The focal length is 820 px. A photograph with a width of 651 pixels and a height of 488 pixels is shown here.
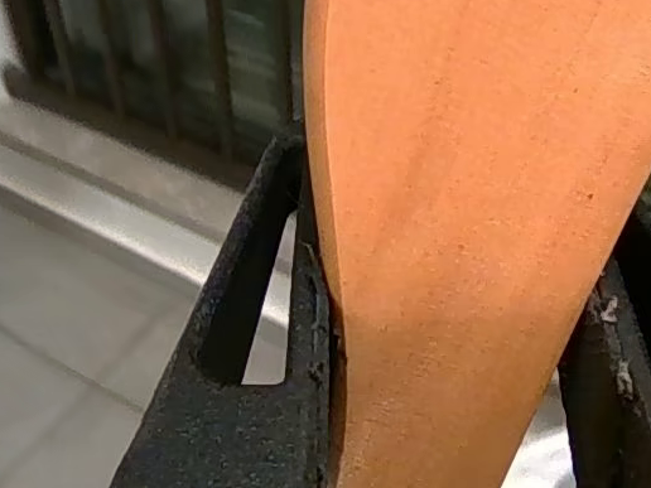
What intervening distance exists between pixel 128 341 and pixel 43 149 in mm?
399

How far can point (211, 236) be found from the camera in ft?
4.727

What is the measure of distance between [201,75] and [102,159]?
0.971ft

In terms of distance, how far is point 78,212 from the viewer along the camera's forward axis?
1.717 m

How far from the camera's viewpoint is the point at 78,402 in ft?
4.987

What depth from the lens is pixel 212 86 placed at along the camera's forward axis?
1.383 metres

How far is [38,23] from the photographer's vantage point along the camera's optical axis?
5.239 feet

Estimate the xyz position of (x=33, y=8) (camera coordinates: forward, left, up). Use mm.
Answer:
(1569, 557, 454)

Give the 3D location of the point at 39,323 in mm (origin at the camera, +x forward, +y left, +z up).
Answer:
(1645, 549, -149)

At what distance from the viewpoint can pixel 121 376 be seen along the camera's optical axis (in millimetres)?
1553

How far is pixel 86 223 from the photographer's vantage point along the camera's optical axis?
1.716 m

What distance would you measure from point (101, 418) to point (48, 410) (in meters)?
0.098

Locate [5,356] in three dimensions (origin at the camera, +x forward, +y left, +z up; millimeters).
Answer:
(1592, 592, -204)

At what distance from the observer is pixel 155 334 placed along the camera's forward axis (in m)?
1.610

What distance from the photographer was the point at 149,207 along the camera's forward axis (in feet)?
4.912
